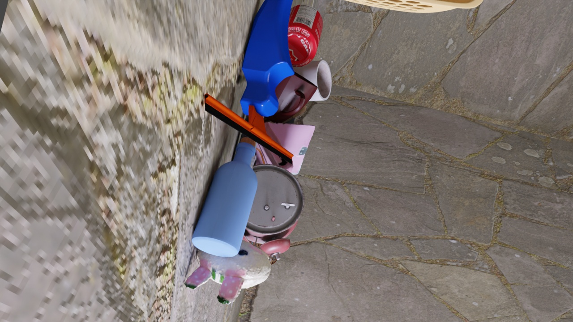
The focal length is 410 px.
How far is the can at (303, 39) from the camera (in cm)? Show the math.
Endpoints: (307, 5), (297, 66)
Physical size ≈ 11.4 cm
Size in the image = √((307 − 297)² + (66 − 5)²) = 62 px
Depth = focal length × physical size ÷ size in the image = 410 × 11.4 ÷ 62 = 75.4 cm
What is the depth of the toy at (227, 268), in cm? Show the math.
Endpoints: (198, 251), (263, 282)
Physical size ≈ 7.9 cm
Size in the image = √((263 − 198)² + (282 − 251)²) = 72 px
Depth = focal length × physical size ÷ size in the image = 410 × 7.9 ÷ 72 = 45.0 cm
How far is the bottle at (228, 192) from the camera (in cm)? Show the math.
Endpoints: (249, 143), (211, 255)
Physical size ≈ 12.5 cm
Size in the image = √((249 − 211)² + (255 − 143)²) = 118 px
Depth = focal length × physical size ÷ size in the image = 410 × 12.5 ÷ 118 = 43.4 cm
